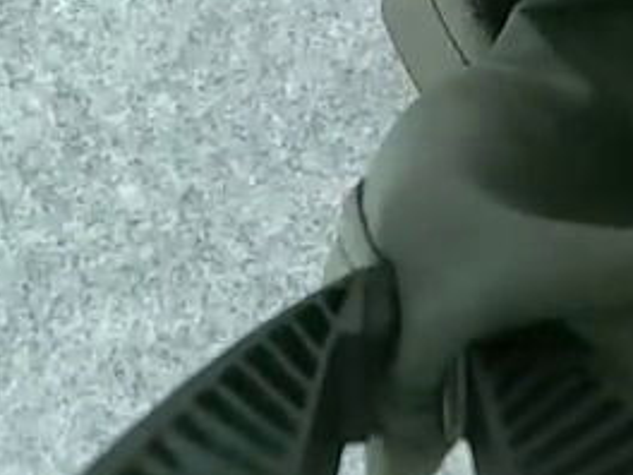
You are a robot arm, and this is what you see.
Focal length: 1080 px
Tell me which of point (130, 97) and point (485, 250) is more distant from the lens. Answer: point (130, 97)
Need to know if point (236, 1) is further from the camera than point (583, 437). Return a boolean. Answer: true
At what distance from the camera does point (615, 301) appear? Use centimeters. Answer: 12.7 centimeters
What depth does the camera see point (147, 190) at? Use centimeters. Answer: 24.6 centimeters
Estimate the camera's range to point (490, 454). Use centimeters. Answer: 10.7 centimeters
